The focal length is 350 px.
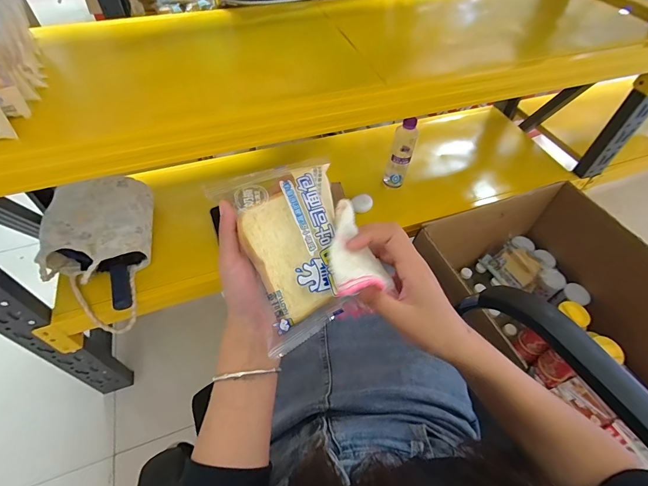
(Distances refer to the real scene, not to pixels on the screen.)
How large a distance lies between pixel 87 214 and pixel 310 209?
62.5 centimetres

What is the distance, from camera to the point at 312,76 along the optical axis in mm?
661

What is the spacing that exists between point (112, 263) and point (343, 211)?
610mm

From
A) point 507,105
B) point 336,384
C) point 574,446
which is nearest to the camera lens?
point 574,446

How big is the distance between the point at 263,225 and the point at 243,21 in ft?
2.063

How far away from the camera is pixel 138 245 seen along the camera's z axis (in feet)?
2.372

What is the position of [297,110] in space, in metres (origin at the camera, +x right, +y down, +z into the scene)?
(-0.051, -0.262, 0.671)

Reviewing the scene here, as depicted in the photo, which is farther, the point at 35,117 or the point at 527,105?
the point at 527,105

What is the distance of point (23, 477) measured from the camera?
5.098 feet

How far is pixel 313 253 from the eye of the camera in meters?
0.296

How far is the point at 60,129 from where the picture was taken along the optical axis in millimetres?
512

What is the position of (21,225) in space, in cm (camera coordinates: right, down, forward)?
(-59.8, -3.7, 69.2)

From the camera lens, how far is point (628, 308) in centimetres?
86.2

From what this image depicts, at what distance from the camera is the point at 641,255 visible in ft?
2.525

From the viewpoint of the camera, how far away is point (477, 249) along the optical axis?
3.383 ft

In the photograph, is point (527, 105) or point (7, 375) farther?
point (7, 375)

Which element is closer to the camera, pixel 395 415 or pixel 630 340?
pixel 395 415

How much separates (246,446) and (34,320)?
1.965 feet

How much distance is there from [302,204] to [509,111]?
1.136 metres

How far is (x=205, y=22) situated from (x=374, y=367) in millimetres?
774

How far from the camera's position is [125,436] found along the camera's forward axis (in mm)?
934

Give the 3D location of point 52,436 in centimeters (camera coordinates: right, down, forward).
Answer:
(-125.4, 89.3, 166.6)

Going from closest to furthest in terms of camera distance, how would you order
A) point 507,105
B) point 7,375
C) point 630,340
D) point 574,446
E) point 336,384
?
point 574,446, point 336,384, point 630,340, point 507,105, point 7,375
